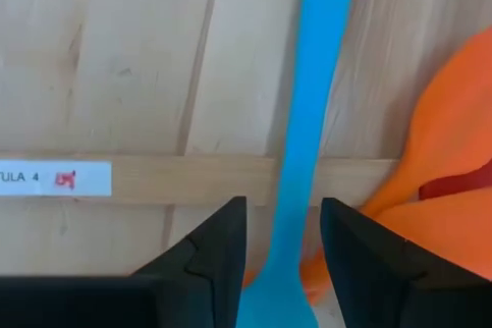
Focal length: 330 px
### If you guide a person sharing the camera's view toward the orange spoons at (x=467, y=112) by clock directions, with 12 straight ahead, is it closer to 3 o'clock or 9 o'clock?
3 o'clock

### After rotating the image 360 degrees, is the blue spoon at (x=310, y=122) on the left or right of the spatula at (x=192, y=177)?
right

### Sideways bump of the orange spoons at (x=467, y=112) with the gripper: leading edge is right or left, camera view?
right

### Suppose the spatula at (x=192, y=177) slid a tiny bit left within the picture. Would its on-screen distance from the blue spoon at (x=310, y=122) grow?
yes

